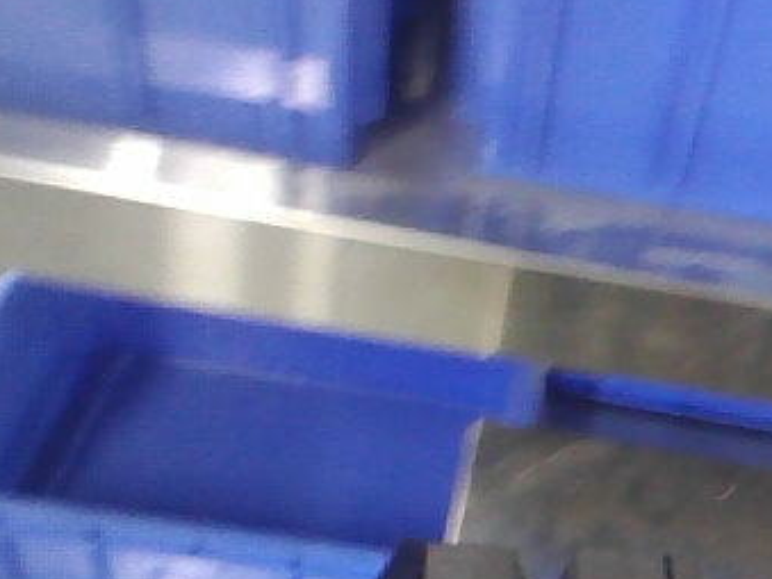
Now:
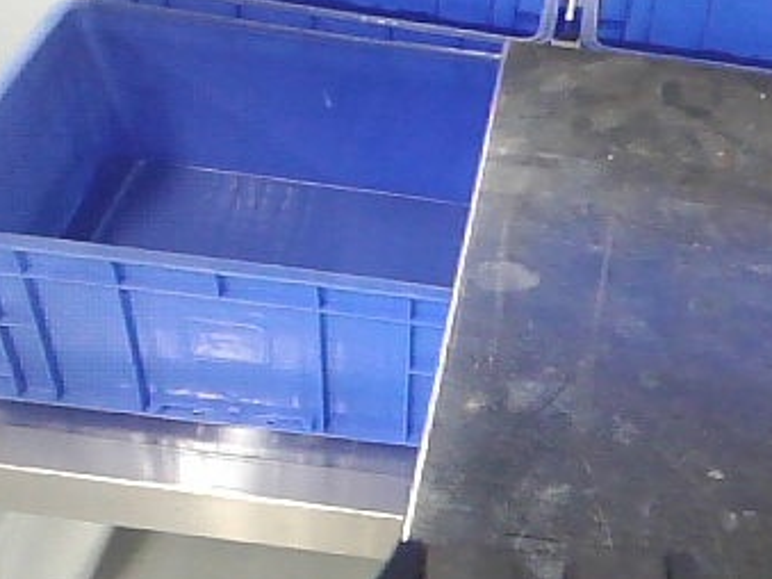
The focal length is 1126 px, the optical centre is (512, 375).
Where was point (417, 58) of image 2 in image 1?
hidden
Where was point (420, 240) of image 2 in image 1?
[402, 443]
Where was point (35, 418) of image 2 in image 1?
out of view
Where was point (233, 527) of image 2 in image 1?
out of view
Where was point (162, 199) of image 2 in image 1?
[147, 392]
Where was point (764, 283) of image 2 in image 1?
out of view
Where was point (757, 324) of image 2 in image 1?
out of view
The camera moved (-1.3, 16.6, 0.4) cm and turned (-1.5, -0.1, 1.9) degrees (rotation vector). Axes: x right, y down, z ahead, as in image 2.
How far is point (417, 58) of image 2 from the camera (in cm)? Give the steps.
In image 1: hidden, so can't triangulate
Estimated depth ~ 99.1 cm
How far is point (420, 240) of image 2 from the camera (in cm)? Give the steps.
In image 1: (402, 443)
Lens distortion: small
With the camera's turn undone = (402, 443) rotated by (1.5, 0.1, -1.9) degrees = (406, 417)
Parallax in y = 417 - 240 = 177 px
Pixels from centre = 417 - 375 = 42 px
Depth = (focal length * move down - pixels from centre * move ahead) / parallax = (1126 * 16.6 - 42 * 0.4) / 177 = (18691.6 - 16.8) / 177 = 18674.8 / 177 = 105.5 cm
